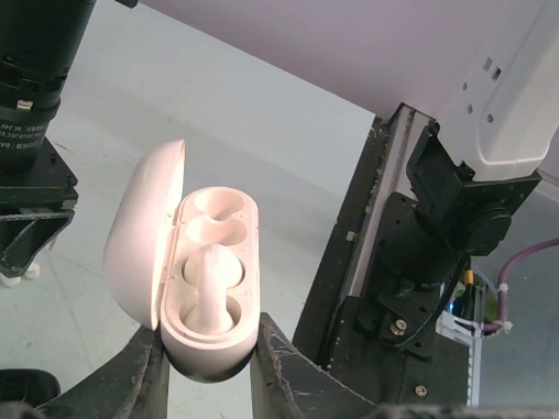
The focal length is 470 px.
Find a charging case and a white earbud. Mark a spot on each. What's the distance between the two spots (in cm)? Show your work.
Charging case: pixel (178, 279), depth ≈ 11.8 cm
White earbud: pixel (210, 321), depth ≈ 10.9 cm
Gap in the image plane ≈ 1.2 cm
Depth gap = 11.8 − 10.9 = 0.9 cm
Straight-line distance = √(gap in the image plane² + depth gap²) = √(1.2² + 0.9²) = 1.5 cm
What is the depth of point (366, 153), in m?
0.581
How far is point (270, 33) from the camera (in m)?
0.667
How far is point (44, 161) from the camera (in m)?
0.265
